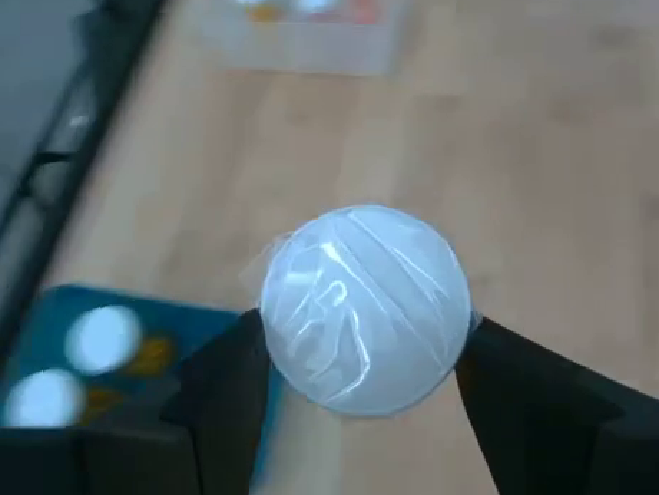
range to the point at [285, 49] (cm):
43
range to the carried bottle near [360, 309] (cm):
10
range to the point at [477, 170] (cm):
38
